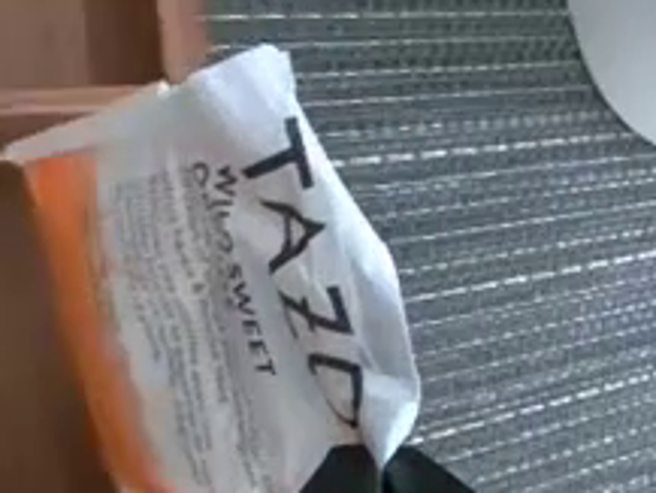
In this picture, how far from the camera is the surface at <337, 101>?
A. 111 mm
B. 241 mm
B
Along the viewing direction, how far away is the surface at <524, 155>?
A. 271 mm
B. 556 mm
A
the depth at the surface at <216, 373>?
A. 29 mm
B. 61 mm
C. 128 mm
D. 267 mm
C
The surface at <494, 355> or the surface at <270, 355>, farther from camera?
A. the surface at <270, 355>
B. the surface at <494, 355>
B
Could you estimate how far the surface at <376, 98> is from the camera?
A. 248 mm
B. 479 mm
A
